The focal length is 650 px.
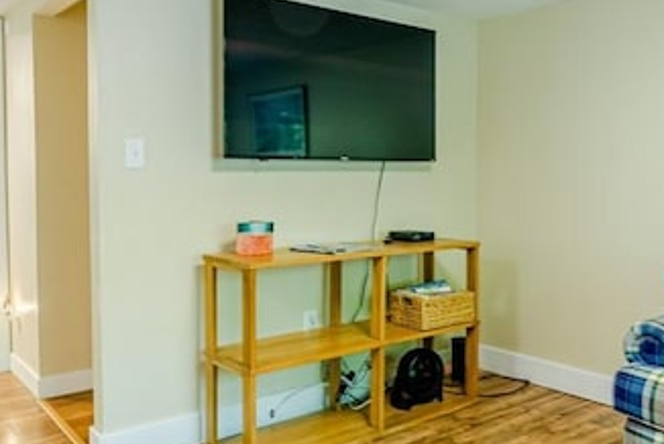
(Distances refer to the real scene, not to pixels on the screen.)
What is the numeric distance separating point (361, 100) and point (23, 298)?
2.23 metres

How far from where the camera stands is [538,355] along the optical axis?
3566 millimetres

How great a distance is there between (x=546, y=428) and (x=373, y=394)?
0.83 metres

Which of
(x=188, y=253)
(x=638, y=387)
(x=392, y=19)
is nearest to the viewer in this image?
(x=638, y=387)

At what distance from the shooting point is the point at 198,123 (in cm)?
292

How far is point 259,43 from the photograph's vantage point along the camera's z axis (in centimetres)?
287

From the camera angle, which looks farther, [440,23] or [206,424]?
[440,23]

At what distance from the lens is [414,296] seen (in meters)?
3.17

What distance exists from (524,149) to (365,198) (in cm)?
98

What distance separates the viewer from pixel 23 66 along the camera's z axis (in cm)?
371

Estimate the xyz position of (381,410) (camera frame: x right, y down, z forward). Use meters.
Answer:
(0.24, 0.86, 2.98)

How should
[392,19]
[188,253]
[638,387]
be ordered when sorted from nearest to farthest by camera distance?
[638,387], [188,253], [392,19]

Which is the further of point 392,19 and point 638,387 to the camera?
point 392,19

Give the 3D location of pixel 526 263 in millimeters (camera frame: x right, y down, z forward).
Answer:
(1127, 241, 3630)

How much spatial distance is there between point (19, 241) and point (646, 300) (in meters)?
3.39

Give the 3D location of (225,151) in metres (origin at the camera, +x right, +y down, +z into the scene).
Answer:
(-0.44, -0.30, 2.85)

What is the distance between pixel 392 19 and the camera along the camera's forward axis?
11.6 ft

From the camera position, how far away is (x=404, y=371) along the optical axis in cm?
325

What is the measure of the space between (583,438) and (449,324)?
0.81 m

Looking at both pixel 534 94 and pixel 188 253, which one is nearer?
pixel 188 253

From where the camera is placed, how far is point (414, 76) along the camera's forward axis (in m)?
3.44

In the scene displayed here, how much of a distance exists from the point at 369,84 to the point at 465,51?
0.93m

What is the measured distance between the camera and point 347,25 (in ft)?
10.3
